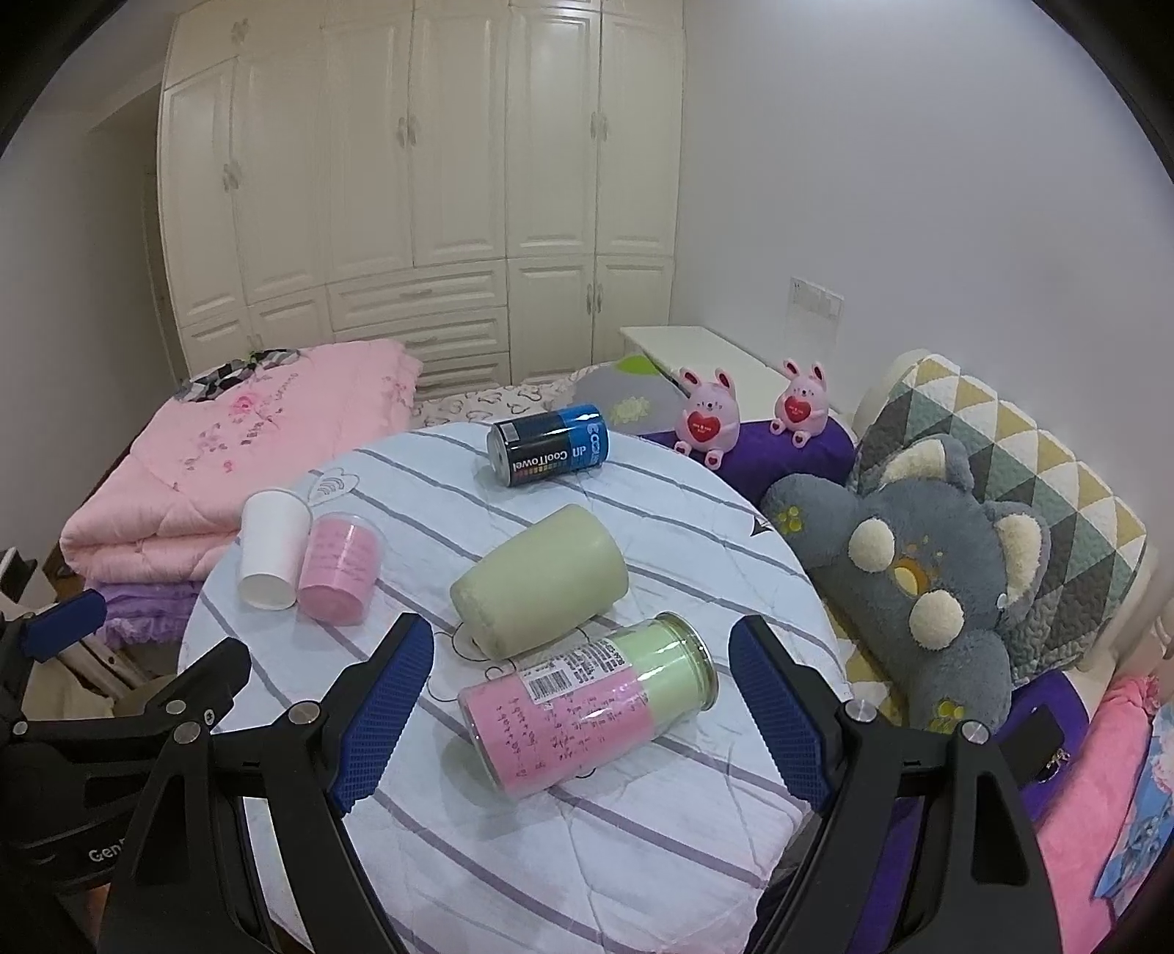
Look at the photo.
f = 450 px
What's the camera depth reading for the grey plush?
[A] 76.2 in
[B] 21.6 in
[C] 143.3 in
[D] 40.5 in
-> B
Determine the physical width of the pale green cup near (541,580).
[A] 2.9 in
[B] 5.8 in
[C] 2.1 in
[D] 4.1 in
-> A
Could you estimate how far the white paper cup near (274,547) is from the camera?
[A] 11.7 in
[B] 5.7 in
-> A
